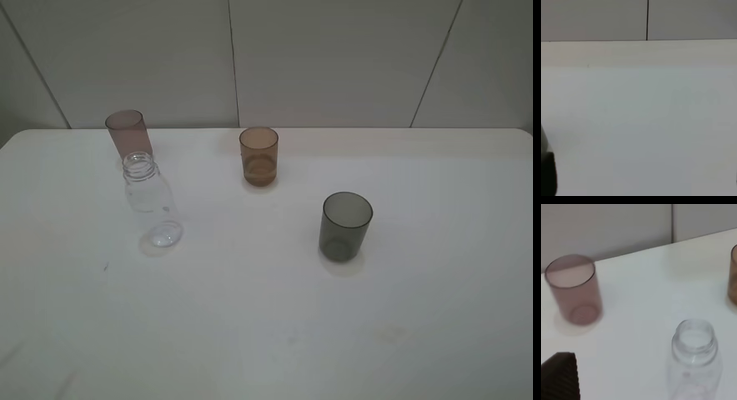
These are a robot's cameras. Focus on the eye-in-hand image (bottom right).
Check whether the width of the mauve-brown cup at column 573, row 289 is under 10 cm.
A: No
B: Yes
B: Yes
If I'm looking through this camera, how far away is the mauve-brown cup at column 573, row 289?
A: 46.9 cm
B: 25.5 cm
A: 46.9 cm
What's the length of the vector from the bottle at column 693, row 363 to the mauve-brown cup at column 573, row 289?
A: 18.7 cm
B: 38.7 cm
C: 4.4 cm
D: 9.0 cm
A: 18.7 cm
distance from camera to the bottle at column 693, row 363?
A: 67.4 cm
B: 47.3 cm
B: 47.3 cm
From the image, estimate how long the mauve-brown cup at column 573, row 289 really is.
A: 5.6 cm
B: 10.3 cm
B: 10.3 cm
